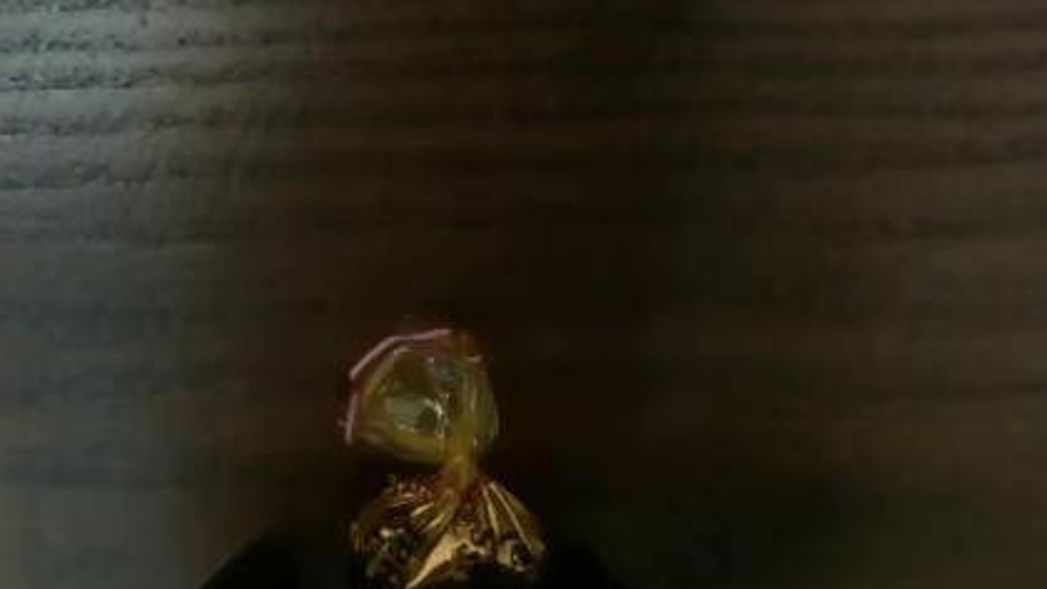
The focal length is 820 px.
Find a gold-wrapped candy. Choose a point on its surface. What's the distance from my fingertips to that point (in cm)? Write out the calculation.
Where the fingertips would meet: at (432, 543), depth ~ 9.9 cm
Gold-wrapped candy: at (447, 545), depth ~ 7.4 cm
Ahead = object depth - fingertip depth = 7.4 - 9.9 = -2.5 cm
Right of the fingertips ~ 0.1 cm
Down from the fingertips ~ -0.8 cm
Straight-line distance = sqrt(ahead**2 + right**2 + down**2) = sqrt((-2.5)**2 + 0.1**2 + (-0.8)**2) = 2.6 cm
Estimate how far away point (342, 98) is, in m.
0.08
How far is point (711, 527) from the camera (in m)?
0.09
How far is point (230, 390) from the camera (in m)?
0.09
